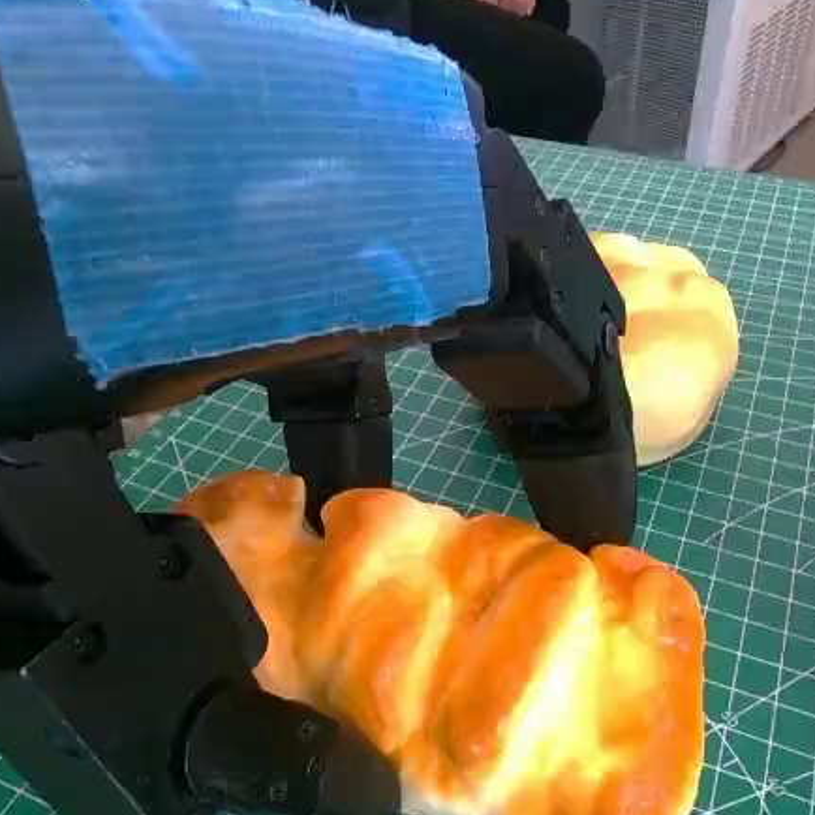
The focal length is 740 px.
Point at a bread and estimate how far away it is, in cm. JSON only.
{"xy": [678, 348], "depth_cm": 19.4}
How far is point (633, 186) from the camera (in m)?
0.34
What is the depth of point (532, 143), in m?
0.38
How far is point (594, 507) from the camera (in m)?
0.14
